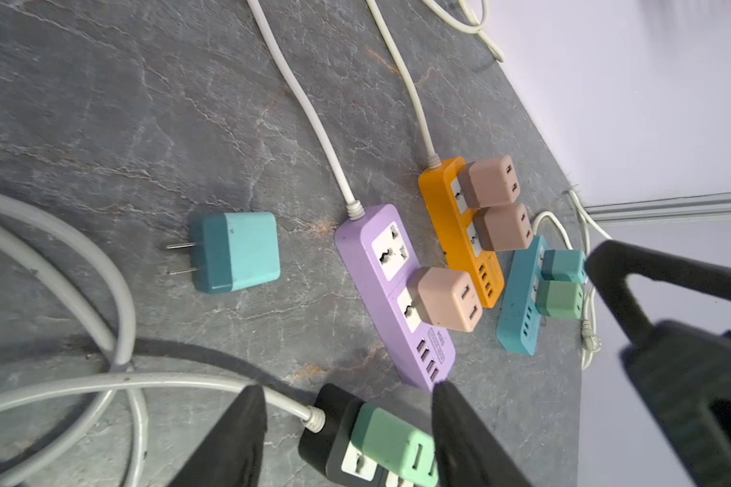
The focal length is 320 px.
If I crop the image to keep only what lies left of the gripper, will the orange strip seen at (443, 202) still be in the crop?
no

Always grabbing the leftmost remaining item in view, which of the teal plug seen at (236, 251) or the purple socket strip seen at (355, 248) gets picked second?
the purple socket strip

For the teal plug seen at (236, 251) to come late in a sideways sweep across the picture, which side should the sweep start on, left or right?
right

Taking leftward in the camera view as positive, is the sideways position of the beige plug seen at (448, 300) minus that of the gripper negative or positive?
negative

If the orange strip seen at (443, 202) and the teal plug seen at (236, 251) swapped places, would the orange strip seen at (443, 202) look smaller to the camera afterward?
no

